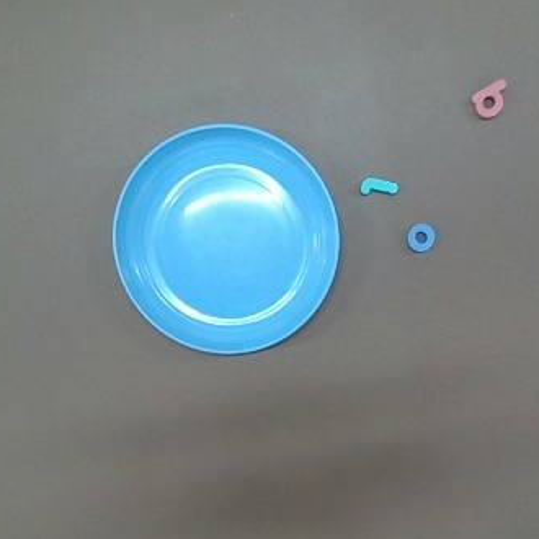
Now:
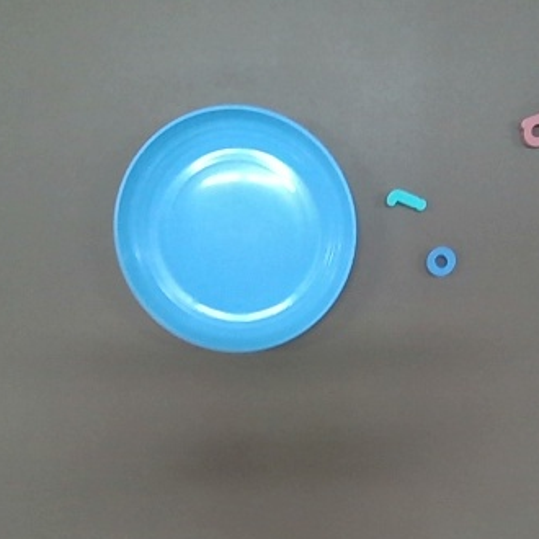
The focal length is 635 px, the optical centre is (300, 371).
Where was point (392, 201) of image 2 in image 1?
[366, 189]
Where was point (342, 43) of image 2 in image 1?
[296, 54]
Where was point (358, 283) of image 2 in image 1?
[347, 271]
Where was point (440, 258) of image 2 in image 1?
[420, 235]
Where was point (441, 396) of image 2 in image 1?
[444, 364]
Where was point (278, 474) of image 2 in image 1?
[302, 465]
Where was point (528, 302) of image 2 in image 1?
[509, 263]
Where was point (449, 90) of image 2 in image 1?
[401, 80]
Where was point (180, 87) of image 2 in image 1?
[155, 118]
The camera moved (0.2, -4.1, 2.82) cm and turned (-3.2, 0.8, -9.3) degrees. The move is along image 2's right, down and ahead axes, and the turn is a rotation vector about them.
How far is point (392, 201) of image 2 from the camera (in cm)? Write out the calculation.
In image 1: (366, 189)
Lens distortion: small
Corrected for the turn = (366, 189) rotated by (3.2, -0.8, 9.3) degrees = (390, 163)
Shift in y = 163 − 201 = -38 px
Pixels from centre = 163 − 371 = -208 px
Depth = (focal length × move down − pixels from centre × move ahead) / shift = (635 × (-4.1) − (-208) × 2.82) / (-38) = (-2603.5 − (-586.56)) / (-38) = -2016.94 / (-38) = 53.1 cm
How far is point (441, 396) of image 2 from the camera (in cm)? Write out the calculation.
In image 1: (444, 364)
Lens distortion: small
Corrected for the turn = (444, 364) rotated by (3.2, -0.8, 9.3) degrees = (437, 351)
Shift in y = 351 − 396 = -45 px
Pixels from centre = 351 − 371 = -20 px
Depth = (focal length × move down − pixels from centre × move ahead) / shift = (635 × (-4.1) − (-20) × 2.82) / (-45) = (-2603.5 − (-56.4)) / (-45) = -2547.1 / (-45) = 56.6 cm
